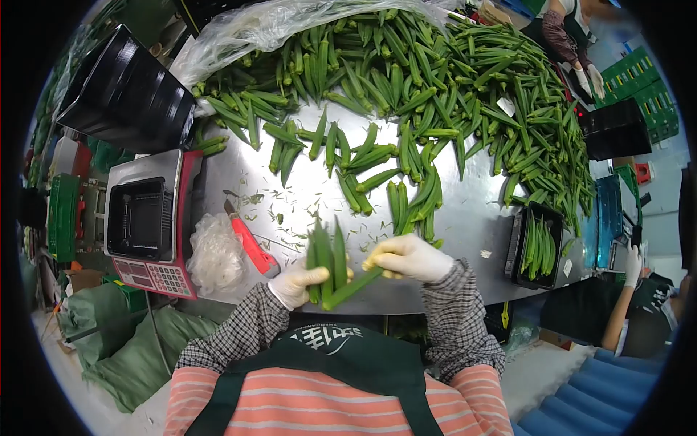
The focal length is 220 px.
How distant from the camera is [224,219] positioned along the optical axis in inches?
15.72

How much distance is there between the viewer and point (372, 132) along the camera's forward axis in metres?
0.45

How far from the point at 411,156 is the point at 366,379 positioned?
41.4 centimetres

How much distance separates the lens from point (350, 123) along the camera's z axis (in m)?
0.47

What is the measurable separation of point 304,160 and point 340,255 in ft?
0.74

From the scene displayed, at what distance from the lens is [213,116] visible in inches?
16.40

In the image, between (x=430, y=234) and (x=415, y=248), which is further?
(x=430, y=234)

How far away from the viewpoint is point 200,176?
1.339 ft

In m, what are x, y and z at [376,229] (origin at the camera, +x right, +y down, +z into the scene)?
(0.041, 0.020, 0.447)

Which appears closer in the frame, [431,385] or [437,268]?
[431,385]

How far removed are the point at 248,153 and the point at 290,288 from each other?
0.31 metres

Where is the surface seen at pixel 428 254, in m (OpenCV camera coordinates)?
(0.097, 0.047, 0.287)

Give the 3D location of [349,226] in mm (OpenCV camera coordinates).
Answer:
(-15, 13, 446)

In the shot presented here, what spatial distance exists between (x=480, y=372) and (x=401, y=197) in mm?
358

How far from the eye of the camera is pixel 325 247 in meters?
0.33

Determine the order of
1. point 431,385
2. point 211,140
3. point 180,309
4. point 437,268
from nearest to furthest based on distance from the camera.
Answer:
point 431,385 → point 437,268 → point 211,140 → point 180,309

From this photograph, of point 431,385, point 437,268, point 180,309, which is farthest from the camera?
point 180,309

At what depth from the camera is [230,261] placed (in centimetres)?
37.9

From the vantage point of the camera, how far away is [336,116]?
0.46 m

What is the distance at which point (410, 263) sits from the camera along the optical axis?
28.5 cm

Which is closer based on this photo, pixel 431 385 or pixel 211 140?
pixel 431 385

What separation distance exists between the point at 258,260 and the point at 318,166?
22.8 cm

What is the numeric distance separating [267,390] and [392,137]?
0.51m
